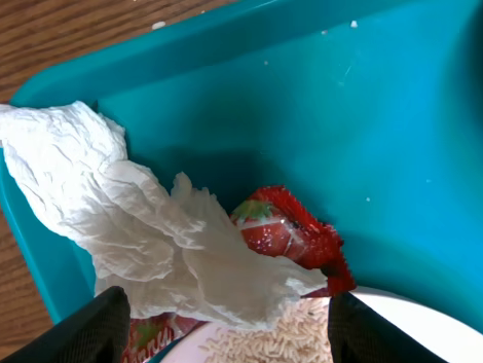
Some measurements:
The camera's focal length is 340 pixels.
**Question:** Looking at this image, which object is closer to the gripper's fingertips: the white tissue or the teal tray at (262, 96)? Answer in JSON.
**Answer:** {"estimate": "white tissue"}

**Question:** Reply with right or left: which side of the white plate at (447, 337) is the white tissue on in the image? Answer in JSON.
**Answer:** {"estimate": "left"}

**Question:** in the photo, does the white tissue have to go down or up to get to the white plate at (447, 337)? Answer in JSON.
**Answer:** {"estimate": "down"}

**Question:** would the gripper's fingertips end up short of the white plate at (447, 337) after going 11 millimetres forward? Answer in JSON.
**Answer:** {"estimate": true}

